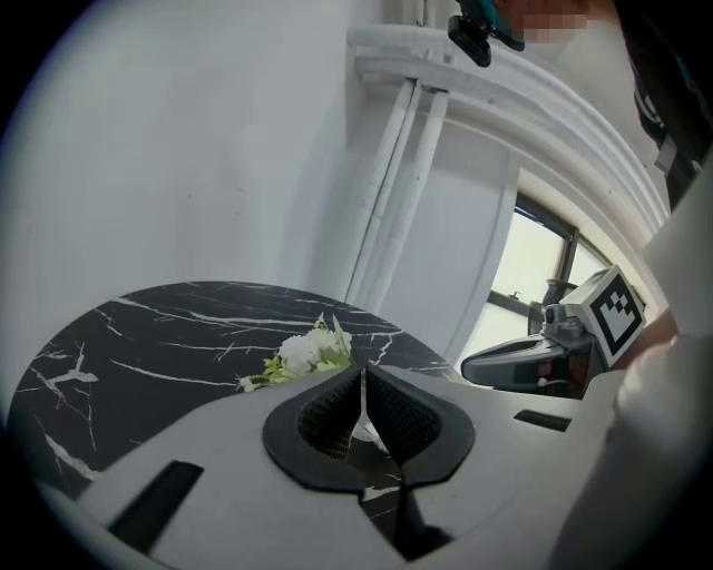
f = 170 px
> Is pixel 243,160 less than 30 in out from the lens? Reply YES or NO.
YES
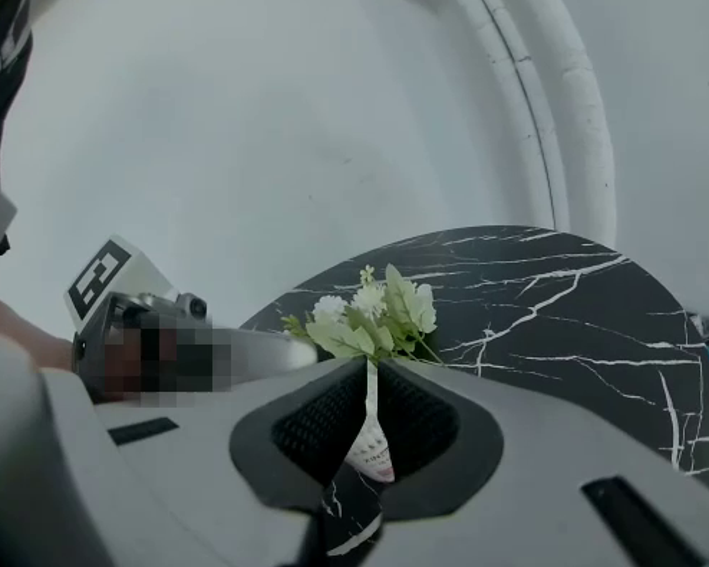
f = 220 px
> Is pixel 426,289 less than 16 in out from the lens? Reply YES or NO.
YES
